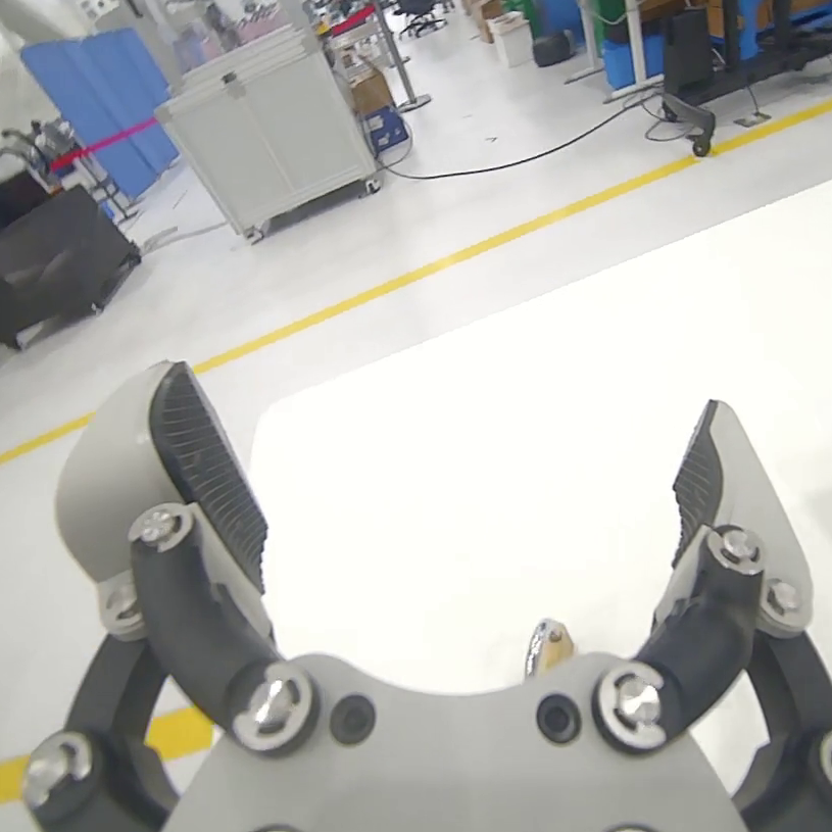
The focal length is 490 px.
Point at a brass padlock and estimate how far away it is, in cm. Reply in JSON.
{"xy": [549, 641], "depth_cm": 25.7}
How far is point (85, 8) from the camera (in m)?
5.750
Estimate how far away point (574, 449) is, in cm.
37.2
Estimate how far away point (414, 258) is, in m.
2.202
